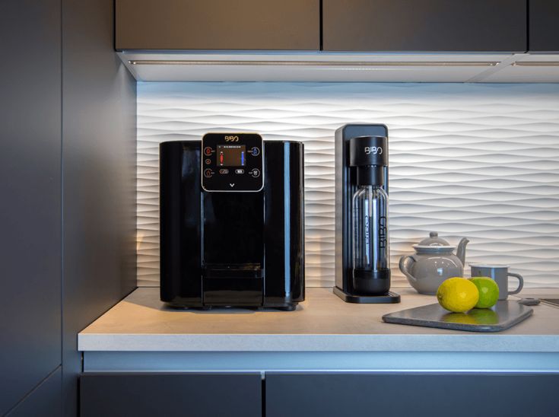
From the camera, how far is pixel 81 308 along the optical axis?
100 cm

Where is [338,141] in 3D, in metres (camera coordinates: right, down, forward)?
(0.16, -0.18, 1.45)

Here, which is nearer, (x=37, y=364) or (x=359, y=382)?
(x=37, y=364)

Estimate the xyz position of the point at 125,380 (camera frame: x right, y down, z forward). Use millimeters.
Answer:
(-277, 309, 992)

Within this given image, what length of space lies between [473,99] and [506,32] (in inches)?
13.5

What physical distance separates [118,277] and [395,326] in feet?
2.19

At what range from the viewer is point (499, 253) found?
161 centimetres

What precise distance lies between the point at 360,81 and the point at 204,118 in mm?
464

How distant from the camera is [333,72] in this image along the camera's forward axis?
1.48 meters

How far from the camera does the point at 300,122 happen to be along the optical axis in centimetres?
159

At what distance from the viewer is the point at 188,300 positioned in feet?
3.90

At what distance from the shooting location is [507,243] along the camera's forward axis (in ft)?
5.27

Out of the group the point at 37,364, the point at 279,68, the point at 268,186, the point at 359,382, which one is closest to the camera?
the point at 37,364

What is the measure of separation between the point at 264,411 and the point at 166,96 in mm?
958

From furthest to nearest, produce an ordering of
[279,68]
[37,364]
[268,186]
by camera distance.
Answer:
[279,68], [268,186], [37,364]

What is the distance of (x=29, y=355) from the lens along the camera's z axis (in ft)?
2.45

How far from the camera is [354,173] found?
4.53ft

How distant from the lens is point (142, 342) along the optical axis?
0.99 metres

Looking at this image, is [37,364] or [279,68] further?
[279,68]

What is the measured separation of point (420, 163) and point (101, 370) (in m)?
1.04

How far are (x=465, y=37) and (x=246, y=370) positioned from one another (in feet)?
2.94

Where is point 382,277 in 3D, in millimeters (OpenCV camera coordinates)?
(248, 165, 1315)

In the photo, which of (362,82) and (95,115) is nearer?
(95,115)
